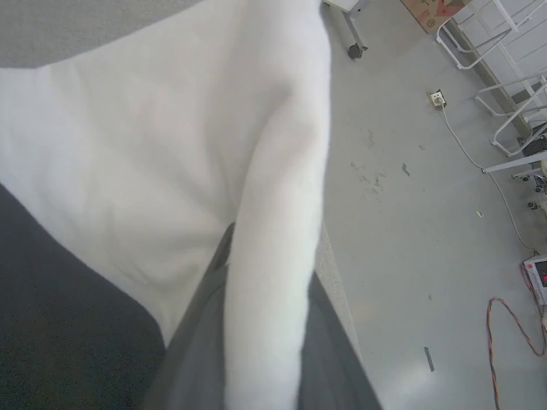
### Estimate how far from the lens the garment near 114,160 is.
13.0 cm.

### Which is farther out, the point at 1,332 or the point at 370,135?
The point at 370,135.

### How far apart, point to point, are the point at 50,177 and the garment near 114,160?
2.9 cm.

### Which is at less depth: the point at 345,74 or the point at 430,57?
The point at 345,74.

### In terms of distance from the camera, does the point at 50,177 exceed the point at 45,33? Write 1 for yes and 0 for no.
0

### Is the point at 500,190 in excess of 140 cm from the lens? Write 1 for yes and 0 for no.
1

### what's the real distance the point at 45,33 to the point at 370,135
120.0 cm.

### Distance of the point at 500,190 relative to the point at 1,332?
231.4 cm.

